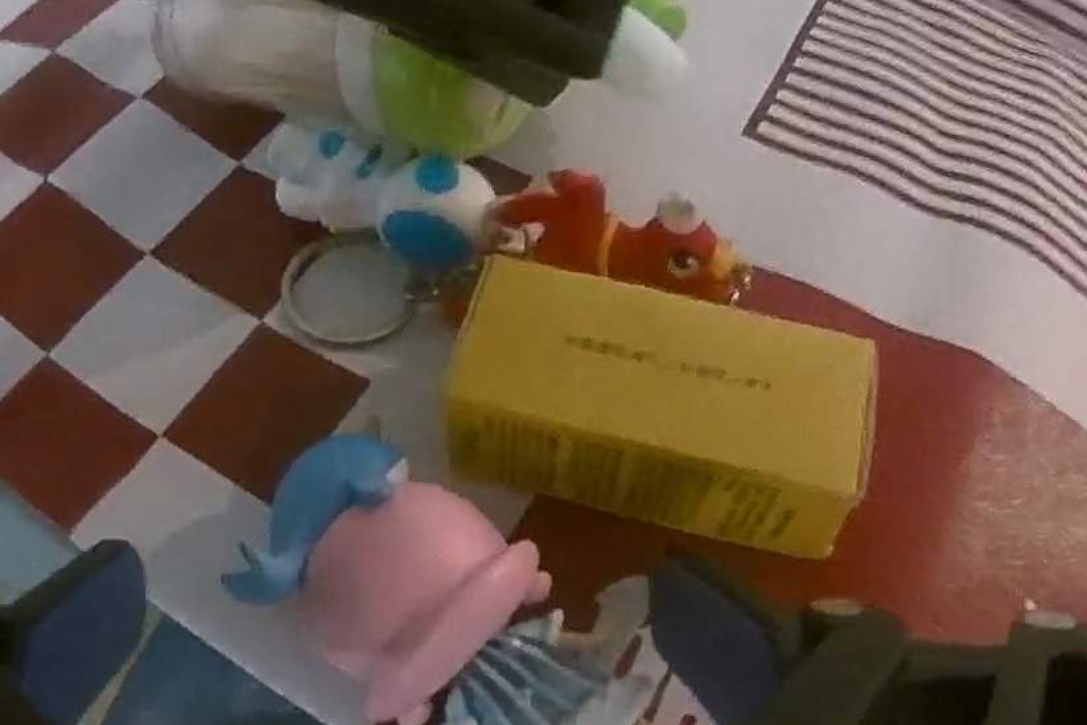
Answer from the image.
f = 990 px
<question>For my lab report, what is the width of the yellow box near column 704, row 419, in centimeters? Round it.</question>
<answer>4 cm.</answer>
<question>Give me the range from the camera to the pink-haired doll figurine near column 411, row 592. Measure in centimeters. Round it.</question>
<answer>14 cm.</answer>
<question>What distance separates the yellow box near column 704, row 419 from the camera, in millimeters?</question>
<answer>153 mm.</answer>
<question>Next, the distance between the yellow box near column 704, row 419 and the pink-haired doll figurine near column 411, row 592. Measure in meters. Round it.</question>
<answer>0.05 m.</answer>
